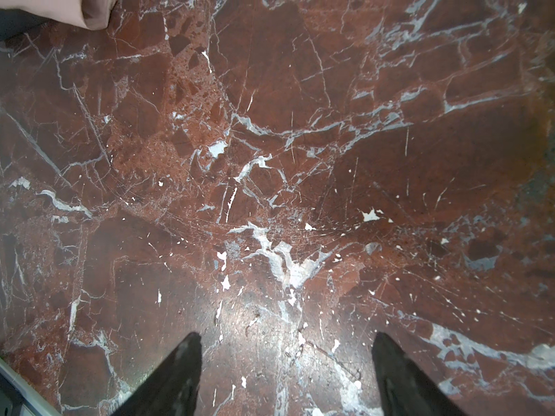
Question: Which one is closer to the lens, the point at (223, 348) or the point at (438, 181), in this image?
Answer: point at (438, 181)

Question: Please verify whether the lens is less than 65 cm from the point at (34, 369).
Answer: yes

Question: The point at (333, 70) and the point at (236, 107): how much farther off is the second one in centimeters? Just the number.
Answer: 3.3

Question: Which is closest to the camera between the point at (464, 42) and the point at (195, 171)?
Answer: point at (464, 42)

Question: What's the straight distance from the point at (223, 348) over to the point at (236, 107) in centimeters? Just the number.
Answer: 21.5

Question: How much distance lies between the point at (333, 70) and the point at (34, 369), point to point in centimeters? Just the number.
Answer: 49.6

